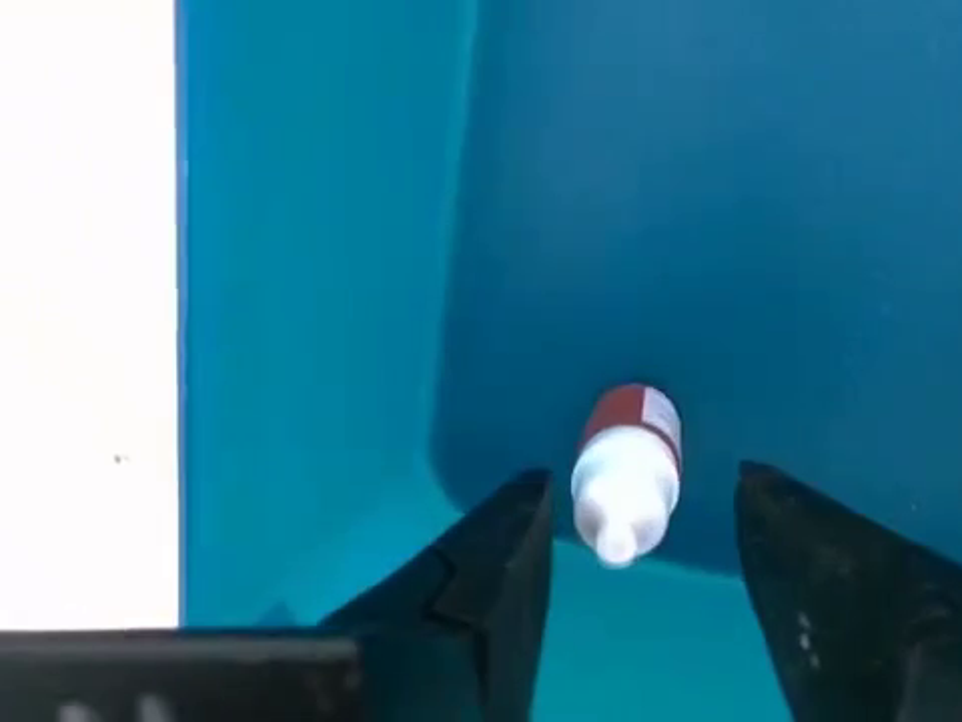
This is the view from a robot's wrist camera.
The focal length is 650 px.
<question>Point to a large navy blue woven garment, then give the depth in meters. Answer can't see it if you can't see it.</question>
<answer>can't see it</answer>
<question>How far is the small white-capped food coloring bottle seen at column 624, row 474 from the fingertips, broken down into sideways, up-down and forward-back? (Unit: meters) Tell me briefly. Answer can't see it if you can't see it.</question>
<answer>Go 0.003 m left, 0.008 m up and 0.012 m back.</answer>
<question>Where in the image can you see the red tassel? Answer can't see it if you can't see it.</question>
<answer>can't see it</answer>
